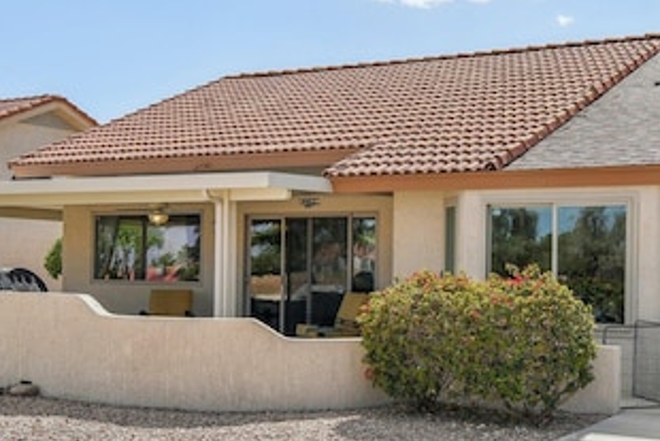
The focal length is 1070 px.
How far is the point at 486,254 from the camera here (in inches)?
596

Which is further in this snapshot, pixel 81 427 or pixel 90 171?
pixel 90 171

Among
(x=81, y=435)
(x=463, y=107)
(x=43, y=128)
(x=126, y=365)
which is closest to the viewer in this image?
(x=81, y=435)

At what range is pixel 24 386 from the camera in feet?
48.6

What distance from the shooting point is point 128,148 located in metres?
21.0

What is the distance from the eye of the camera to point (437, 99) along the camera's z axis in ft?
64.5

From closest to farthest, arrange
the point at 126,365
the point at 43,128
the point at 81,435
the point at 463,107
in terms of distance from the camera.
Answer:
the point at 81,435 → the point at 126,365 → the point at 463,107 → the point at 43,128

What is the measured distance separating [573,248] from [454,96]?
5.81 metres

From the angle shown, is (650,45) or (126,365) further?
(650,45)

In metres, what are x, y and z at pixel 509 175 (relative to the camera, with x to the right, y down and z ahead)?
(2.47, -0.61, 14.54)

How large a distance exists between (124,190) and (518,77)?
7994mm

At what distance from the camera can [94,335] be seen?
14.3m

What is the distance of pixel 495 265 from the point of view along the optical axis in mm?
15123

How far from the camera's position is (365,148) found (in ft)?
57.8

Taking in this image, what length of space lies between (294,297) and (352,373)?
20.0ft

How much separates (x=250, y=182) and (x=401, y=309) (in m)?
3.71

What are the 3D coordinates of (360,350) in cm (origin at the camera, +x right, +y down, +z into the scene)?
(38, 156, 1300)

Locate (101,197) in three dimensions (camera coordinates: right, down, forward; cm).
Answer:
(-356, -38, 1726)

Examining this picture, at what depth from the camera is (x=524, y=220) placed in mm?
14962

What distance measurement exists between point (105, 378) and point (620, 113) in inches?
340

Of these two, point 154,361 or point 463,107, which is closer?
point 154,361

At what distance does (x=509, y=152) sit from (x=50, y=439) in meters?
7.28

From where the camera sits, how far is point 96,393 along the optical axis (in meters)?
14.3
